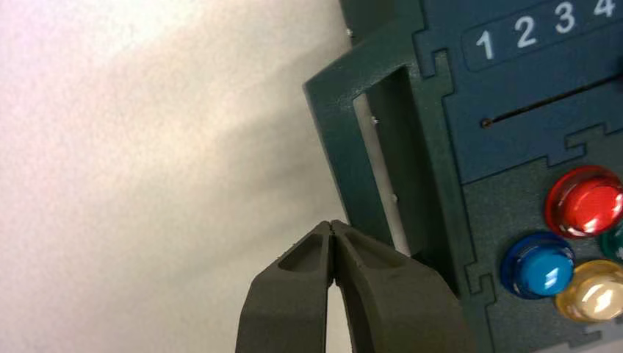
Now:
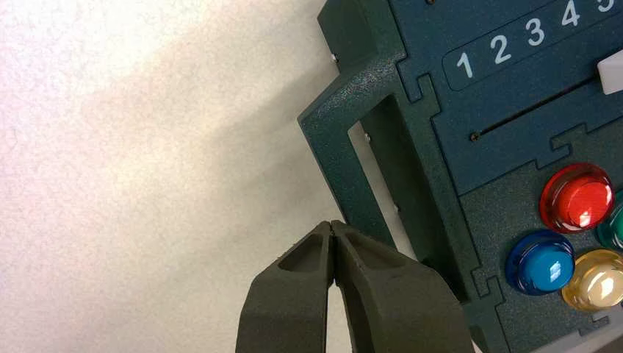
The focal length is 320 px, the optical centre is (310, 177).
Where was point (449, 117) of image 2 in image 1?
moved
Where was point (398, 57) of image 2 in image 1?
moved
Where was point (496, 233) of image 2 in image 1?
moved
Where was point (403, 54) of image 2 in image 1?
moved
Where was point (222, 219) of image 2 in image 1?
hidden
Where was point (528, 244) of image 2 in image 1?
moved
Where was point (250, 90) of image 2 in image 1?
hidden
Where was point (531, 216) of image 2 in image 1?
moved
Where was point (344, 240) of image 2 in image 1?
on the gripper
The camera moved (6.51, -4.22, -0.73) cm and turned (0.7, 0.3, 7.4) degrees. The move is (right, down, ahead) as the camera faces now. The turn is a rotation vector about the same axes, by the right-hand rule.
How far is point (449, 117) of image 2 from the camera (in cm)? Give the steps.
Match in image 1: it moved, so can't triangulate
Depth by eye: about 13.5 cm
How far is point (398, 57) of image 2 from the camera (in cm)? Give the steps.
Match in image 1: it moved, so can't triangulate
Depth by eye: about 12.8 cm
